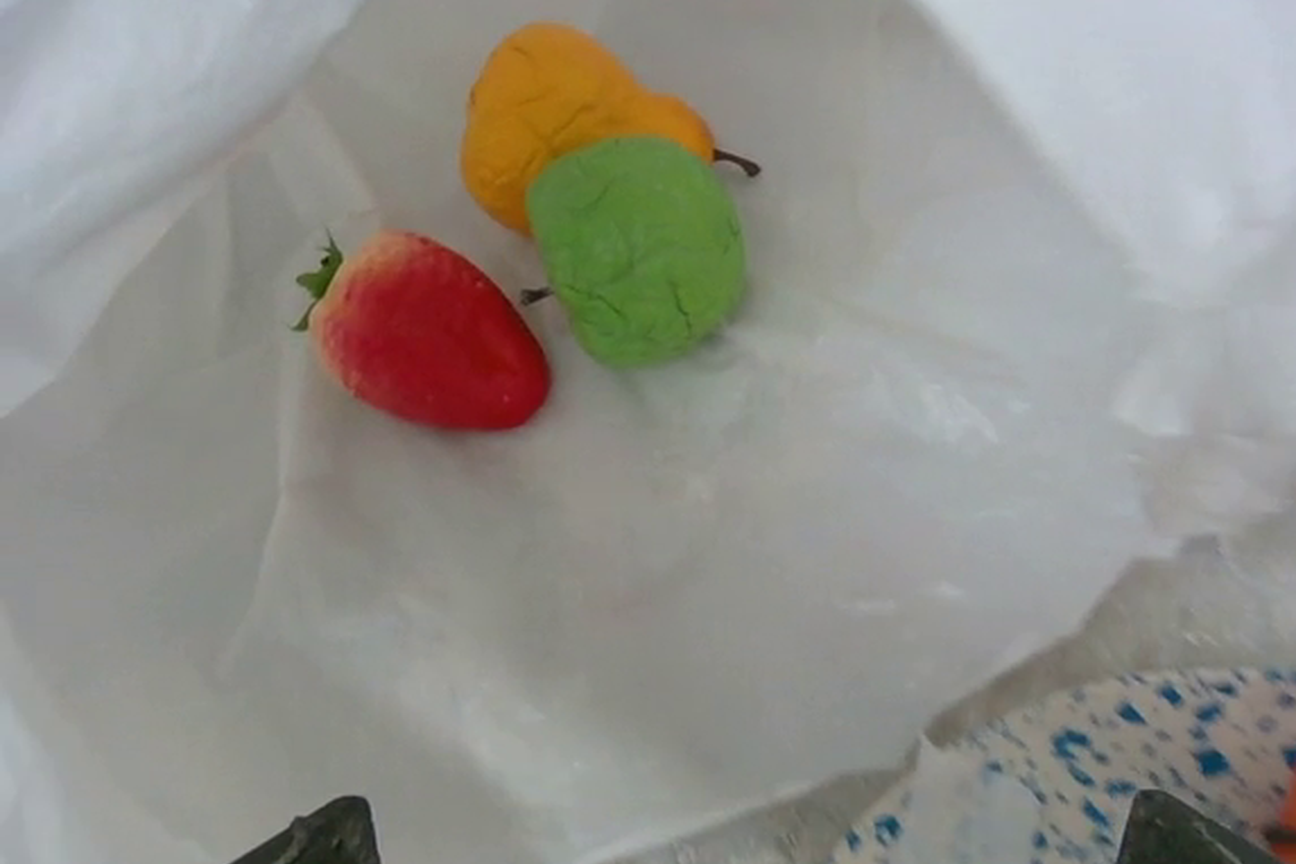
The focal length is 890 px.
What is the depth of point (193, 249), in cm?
35.9
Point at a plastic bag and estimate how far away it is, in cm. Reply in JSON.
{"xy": [1068, 229], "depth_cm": 29.7}
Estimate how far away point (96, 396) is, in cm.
33.3
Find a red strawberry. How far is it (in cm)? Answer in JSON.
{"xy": [419, 335], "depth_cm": 27.2}
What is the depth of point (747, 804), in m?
0.24
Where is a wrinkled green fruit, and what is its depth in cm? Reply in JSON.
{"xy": [629, 213], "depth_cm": 24.8}
